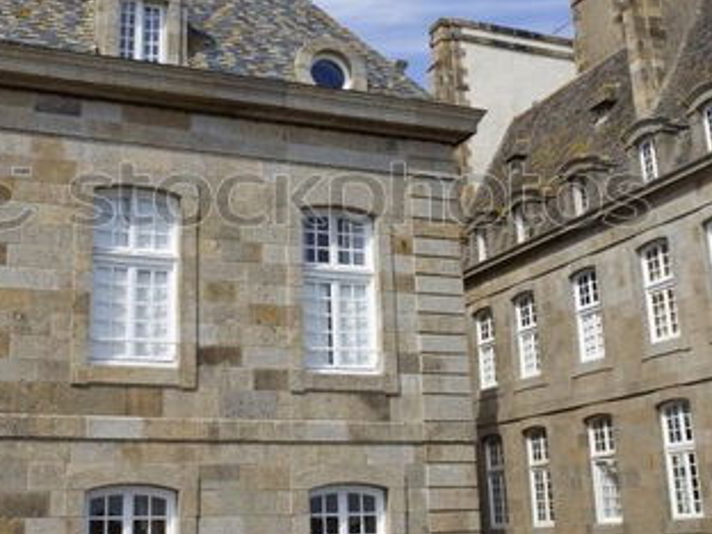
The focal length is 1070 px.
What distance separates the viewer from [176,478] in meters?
12.5

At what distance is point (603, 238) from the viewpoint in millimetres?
24025

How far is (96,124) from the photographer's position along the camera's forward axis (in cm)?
1340

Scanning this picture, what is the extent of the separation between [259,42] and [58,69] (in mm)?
3340

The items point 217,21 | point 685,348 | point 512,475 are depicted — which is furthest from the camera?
point 512,475

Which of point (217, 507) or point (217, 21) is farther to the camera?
point (217, 21)

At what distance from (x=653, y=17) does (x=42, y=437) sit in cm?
1858

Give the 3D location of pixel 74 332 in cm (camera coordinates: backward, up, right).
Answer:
(-1259, -76, -333)

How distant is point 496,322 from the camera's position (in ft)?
91.0

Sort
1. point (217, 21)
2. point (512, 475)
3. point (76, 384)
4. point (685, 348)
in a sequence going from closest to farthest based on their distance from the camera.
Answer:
point (76, 384) → point (217, 21) → point (685, 348) → point (512, 475)

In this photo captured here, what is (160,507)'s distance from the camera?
41.4ft

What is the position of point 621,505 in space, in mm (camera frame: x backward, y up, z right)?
(-23210, -4989, 5569)

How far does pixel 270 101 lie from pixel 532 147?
17.1 meters

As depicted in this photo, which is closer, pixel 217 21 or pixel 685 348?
pixel 217 21

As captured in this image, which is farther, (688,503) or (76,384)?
(688,503)

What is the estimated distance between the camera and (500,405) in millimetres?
27558

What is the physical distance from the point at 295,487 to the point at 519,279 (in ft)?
48.6

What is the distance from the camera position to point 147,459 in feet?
40.9

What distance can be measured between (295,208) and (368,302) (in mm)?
1606

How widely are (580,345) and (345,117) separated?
39.7ft

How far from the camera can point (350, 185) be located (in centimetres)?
1463

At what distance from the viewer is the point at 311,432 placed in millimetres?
13384

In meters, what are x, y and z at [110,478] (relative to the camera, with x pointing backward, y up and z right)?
(-12.23, -2.39, -2.79)
